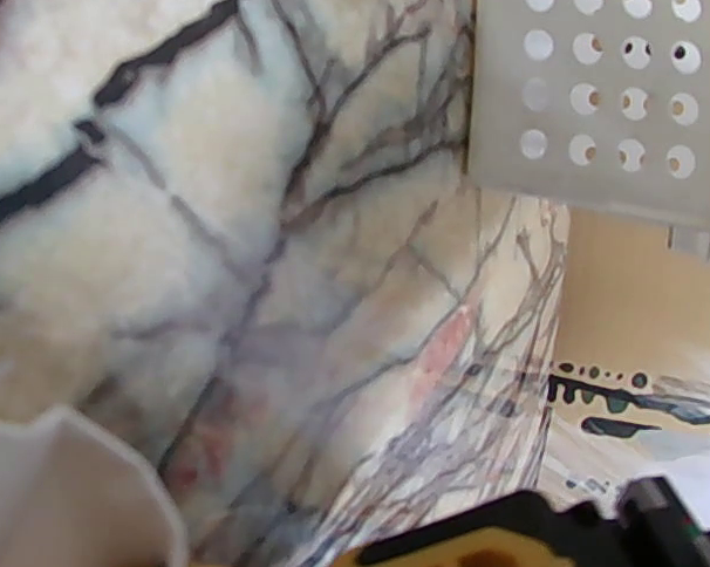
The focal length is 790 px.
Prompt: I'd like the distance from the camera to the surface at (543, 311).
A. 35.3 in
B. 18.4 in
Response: B.

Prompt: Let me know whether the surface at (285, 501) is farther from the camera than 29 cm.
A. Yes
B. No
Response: B.

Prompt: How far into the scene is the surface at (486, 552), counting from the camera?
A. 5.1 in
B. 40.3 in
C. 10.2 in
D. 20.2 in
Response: A.

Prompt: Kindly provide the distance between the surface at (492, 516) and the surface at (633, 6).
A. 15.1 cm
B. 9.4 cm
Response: A.

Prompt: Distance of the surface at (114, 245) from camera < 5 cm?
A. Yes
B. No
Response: B.

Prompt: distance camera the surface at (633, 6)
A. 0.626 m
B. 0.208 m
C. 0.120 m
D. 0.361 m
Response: B.

